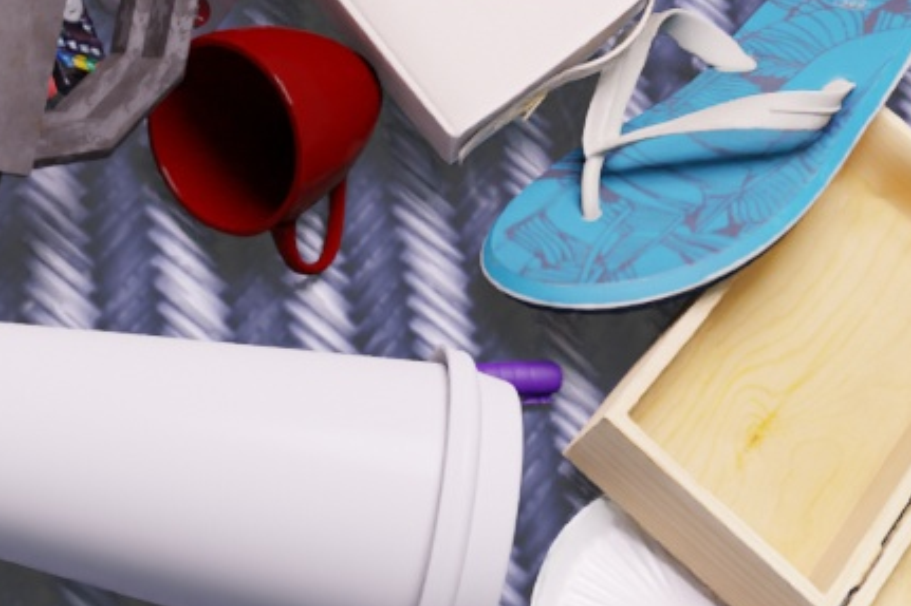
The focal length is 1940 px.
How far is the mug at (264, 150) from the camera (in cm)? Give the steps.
Edge pixels: (147, 118), (344, 219)
Actual size ≈ 9.6 cm
Apparent size = sqrt((344 - 147)^2 + (219 - 118)^2) = 221 px
Depth = focal length * actual size / apparent size = 1940 * 9.6 / 221 = 84.3 cm
